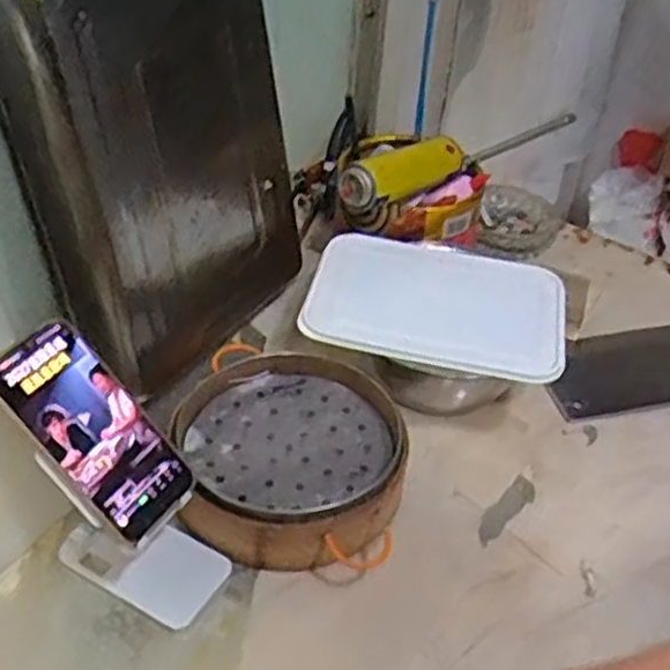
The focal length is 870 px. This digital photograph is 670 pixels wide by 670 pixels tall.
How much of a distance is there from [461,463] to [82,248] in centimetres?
33.6

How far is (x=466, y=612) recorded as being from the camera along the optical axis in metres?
0.61

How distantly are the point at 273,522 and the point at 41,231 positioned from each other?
25.6 centimetres

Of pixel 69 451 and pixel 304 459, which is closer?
pixel 69 451

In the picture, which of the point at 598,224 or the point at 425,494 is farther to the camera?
the point at 598,224

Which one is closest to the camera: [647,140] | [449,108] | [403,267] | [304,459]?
[304,459]

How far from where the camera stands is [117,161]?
1.981 ft

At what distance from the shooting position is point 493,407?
75.0 centimetres

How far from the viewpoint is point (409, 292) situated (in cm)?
71.0

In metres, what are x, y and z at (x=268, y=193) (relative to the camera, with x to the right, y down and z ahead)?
(-0.057, -0.123, 0.756)

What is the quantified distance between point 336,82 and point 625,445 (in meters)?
0.53

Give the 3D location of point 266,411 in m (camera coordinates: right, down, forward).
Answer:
(-0.055, 0.061, 0.696)

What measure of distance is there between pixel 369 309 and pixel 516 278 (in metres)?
0.14

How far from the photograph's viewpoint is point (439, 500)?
680mm

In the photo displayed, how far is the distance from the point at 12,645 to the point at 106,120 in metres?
0.35

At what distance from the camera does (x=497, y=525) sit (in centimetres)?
65.8

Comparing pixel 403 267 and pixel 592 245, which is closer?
pixel 403 267

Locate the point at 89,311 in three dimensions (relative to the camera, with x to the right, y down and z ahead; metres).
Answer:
(-0.180, -0.017, 0.646)

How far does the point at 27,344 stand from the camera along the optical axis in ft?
1.82

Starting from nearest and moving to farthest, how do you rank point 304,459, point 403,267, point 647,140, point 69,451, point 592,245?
point 69,451
point 304,459
point 403,267
point 592,245
point 647,140

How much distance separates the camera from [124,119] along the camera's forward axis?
0.60 m

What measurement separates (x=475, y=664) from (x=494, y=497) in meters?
0.14

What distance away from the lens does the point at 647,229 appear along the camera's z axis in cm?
185.9
